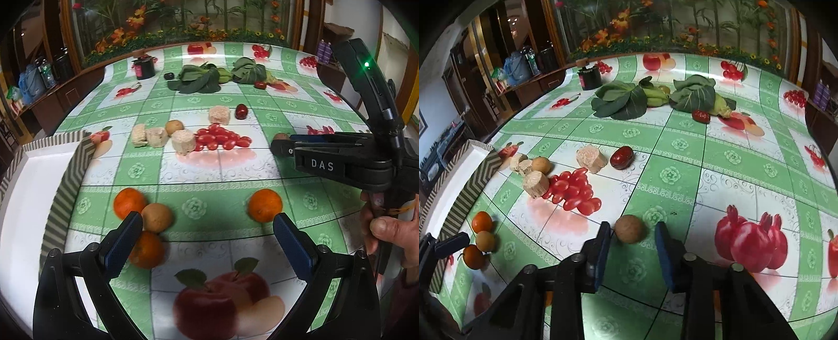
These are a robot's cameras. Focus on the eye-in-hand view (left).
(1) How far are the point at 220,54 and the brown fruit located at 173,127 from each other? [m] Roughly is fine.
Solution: 0.39 metres
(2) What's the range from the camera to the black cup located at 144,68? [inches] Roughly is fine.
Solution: 14 inches
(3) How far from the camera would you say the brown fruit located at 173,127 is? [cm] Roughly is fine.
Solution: 19 centimetres
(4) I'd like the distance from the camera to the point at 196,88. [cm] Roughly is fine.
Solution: 29 centimetres
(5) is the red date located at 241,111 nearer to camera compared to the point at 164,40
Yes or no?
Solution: Yes
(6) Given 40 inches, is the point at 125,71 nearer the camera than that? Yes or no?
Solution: Yes
